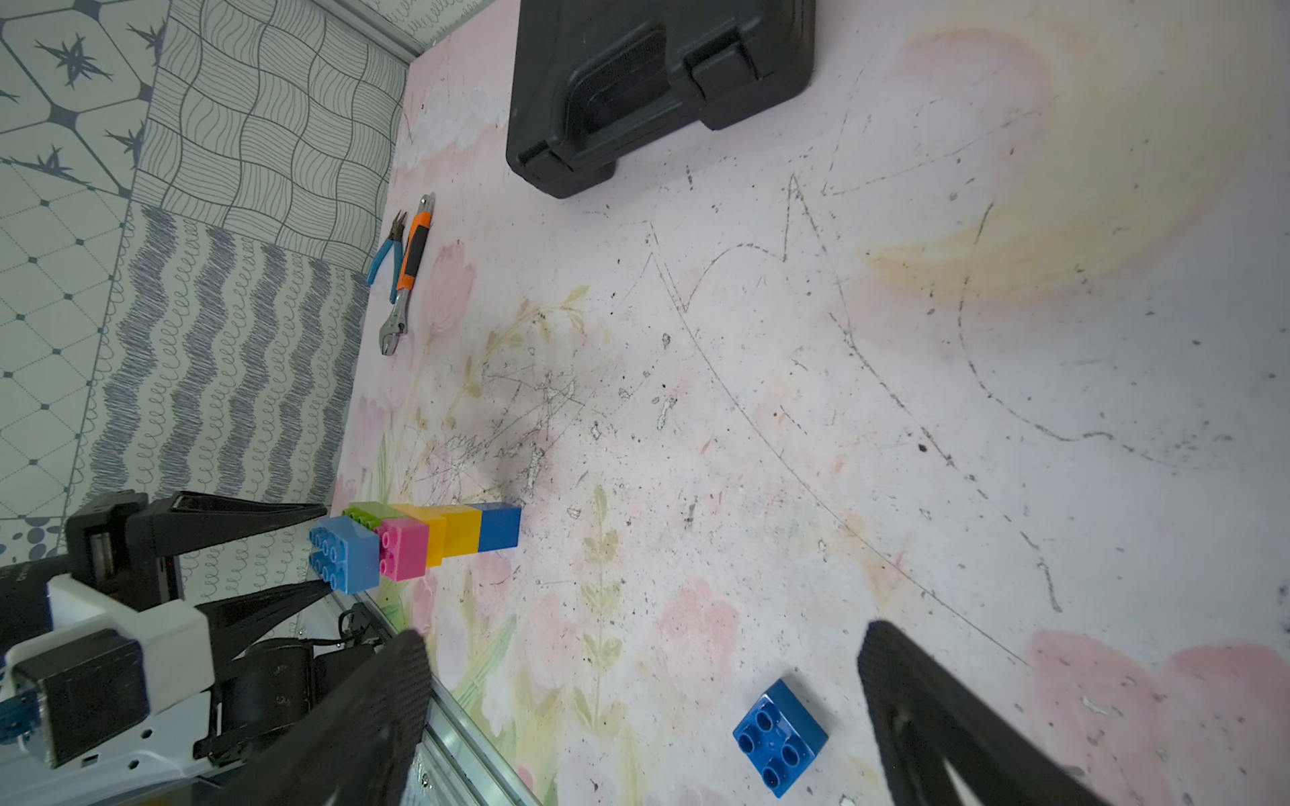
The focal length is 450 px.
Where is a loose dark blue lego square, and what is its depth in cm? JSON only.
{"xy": [778, 736], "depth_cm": 22.2}
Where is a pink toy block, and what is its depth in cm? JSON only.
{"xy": [418, 540], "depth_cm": 30.3}
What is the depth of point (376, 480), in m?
0.598
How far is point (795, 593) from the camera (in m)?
0.242
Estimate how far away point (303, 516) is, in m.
0.288
